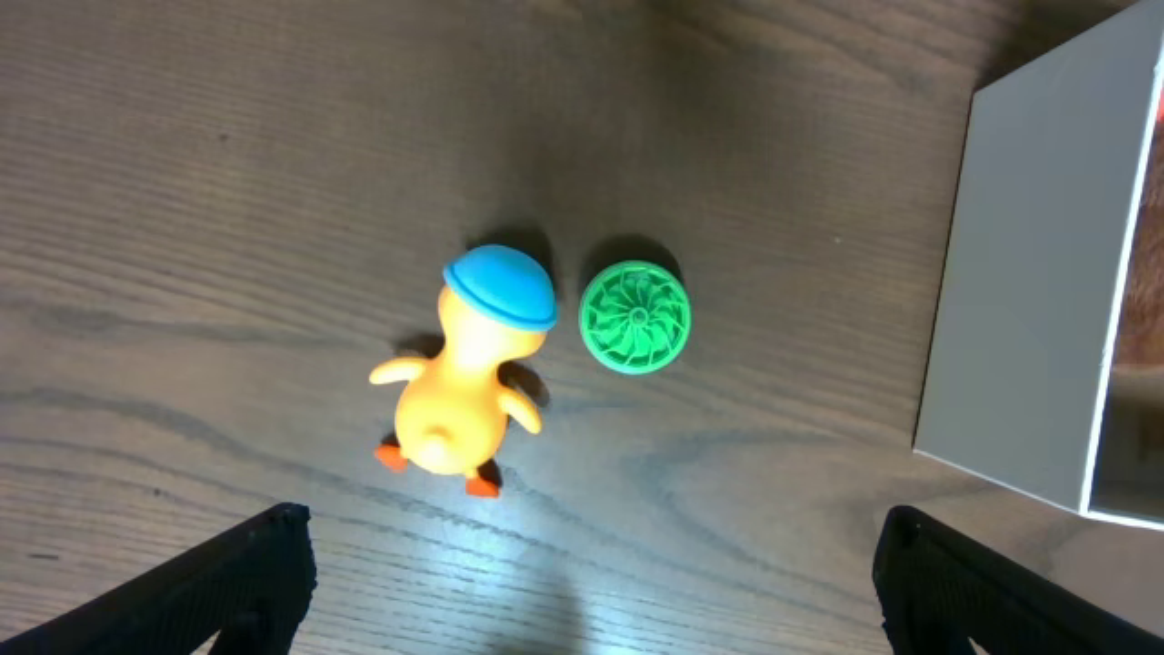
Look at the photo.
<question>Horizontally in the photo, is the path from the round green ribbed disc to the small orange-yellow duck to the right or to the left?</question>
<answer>left</answer>
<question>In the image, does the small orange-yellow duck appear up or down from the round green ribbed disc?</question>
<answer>down</answer>
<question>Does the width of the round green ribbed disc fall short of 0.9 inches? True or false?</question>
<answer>false</answer>
